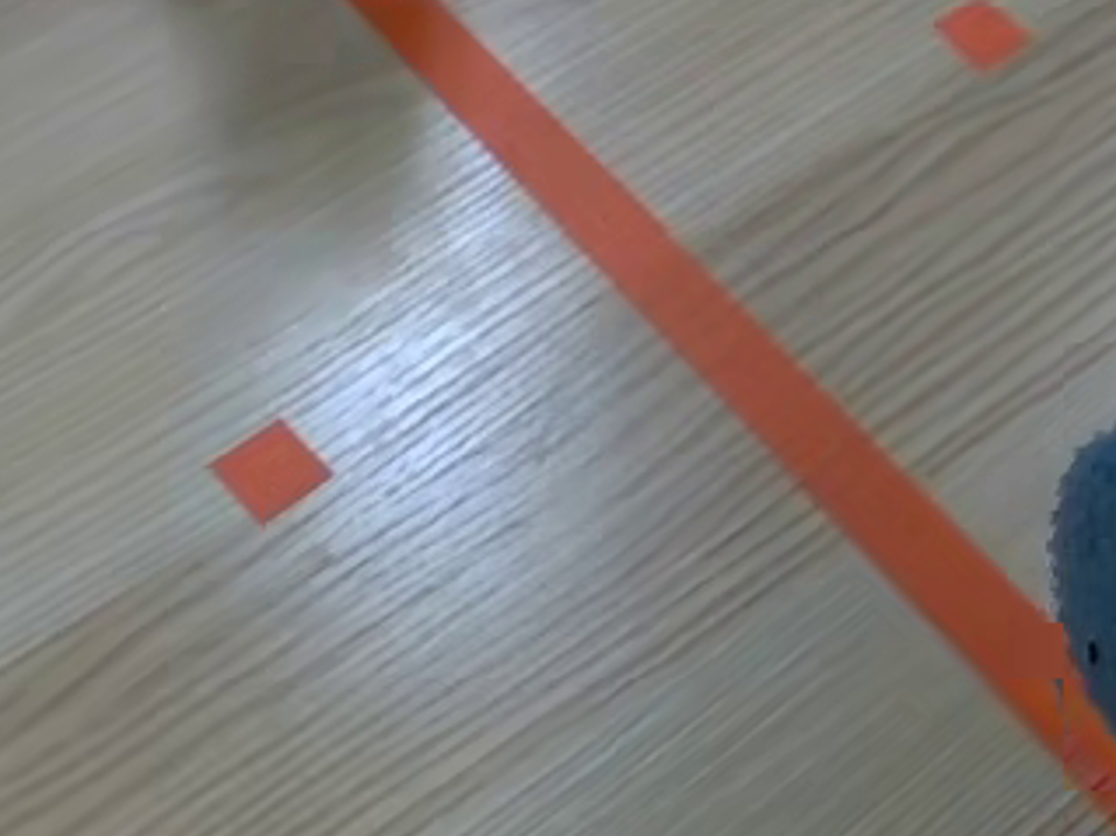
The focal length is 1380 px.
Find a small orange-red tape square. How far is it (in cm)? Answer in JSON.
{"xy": [271, 470], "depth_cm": 30.6}
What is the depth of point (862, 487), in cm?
29.3
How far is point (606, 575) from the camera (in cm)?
28.9
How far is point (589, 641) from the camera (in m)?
0.28
